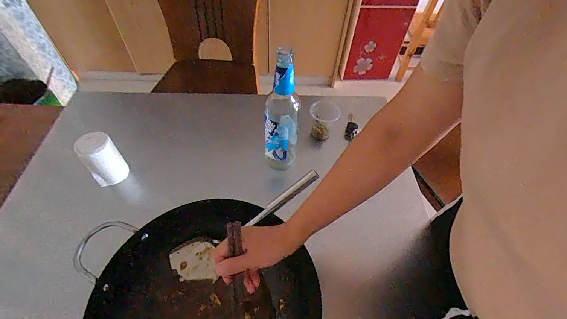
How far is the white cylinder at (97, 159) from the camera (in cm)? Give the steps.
Edge pixels: (85, 133), (118, 183)
Actual size ~ 11.9 cm
Size in pixels = sqrt((118 - 85)**2 + (183 - 133)**2) = 60 px
Focal length ~ 290 px
Depth = focal length * actual size / size in pixels = 290 * 11.9 / 60 = 57.5 cm
